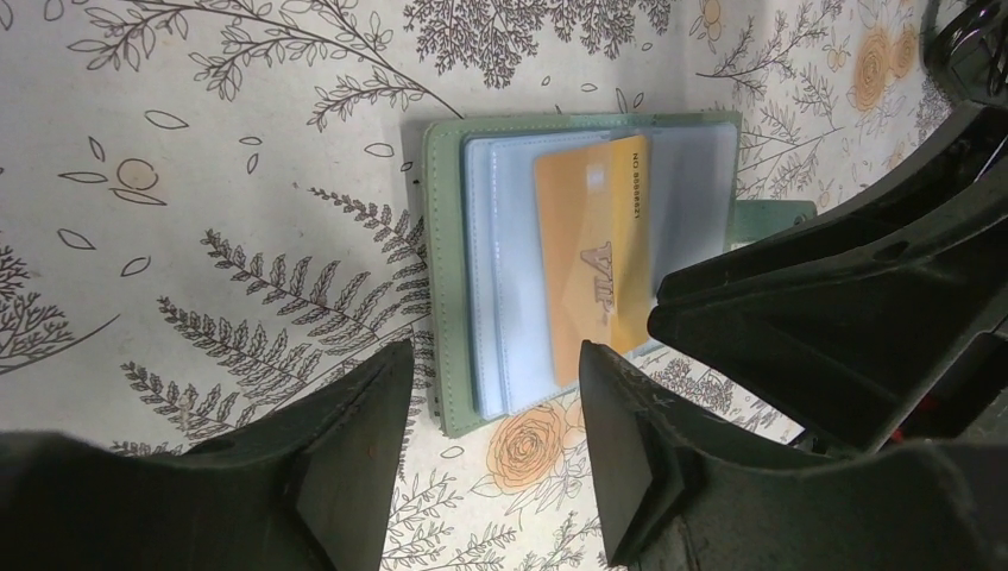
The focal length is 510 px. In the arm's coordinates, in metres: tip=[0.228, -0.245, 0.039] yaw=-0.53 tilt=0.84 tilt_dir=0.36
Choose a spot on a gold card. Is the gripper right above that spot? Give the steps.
Gold card: pixel (591, 250)
Going straight down, the gripper lands at: (462, 335)
Gap right in the image ≈ 0.052 m
Gap up in the image ≈ 0.024 m
Image right, in the arm's axes = (cos(yaw), sin(yaw)) = (cos(-0.53), sin(-0.53)) = (0.863, -0.506)
Image up, in the arm's axes = (-sin(yaw), cos(yaw)) = (0.506, 0.863)
Move = gap right × image right + gap up × image up = 0.052 × (0.863, -0.506) + 0.024 × (0.506, 0.863) = (0.057, -0.006) m
New position = tip + move = (0.228, -0.245) + (0.057, -0.006) = (0.285, -0.251) m
Distance to move = √(0.057² + (-0.006)²) = 0.057 m
Lined up (within 0.02 m)? 0.057 ≥ 0.02, so no
